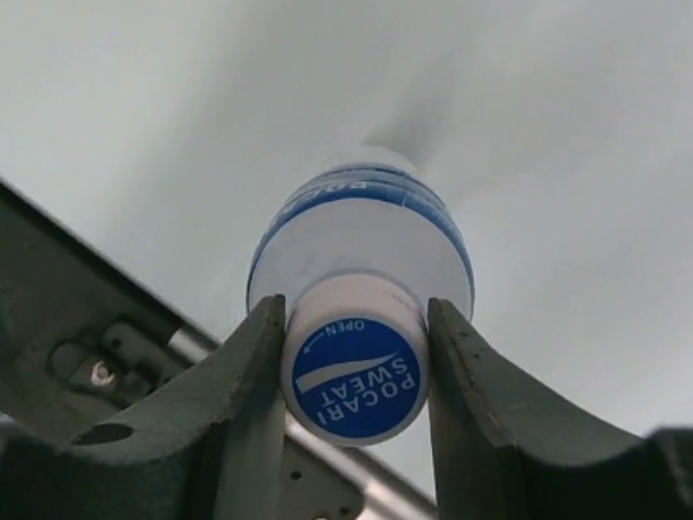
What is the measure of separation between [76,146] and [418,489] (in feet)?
1.01

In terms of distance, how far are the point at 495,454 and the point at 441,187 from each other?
319 millimetres

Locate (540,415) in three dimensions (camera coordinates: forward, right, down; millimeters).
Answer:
(80, 24, 19)

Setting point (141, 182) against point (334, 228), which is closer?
point (334, 228)

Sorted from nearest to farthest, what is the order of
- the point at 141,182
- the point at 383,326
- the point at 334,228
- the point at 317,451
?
the point at 383,326
the point at 334,228
the point at 141,182
the point at 317,451

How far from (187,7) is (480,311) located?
9.82 inches

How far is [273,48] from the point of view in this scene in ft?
1.20

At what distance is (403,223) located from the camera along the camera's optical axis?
0.16 metres

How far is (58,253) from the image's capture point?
40.1 cm

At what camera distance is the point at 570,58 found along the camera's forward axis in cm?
35.9

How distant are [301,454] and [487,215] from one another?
0.20 metres

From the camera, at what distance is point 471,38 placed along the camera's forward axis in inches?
14.14

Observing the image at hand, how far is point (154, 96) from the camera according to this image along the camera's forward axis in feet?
1.23

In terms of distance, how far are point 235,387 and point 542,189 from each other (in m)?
0.32

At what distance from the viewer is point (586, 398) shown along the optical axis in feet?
1.35

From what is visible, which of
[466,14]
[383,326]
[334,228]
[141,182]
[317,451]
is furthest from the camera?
[317,451]

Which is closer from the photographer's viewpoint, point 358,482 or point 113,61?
point 113,61

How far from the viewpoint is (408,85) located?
1.205ft

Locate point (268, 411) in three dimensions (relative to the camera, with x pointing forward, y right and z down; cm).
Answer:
(10.8, -1.3, 2.5)

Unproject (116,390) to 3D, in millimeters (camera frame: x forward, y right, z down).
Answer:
(415, -145, 82)

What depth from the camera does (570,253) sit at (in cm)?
38.8
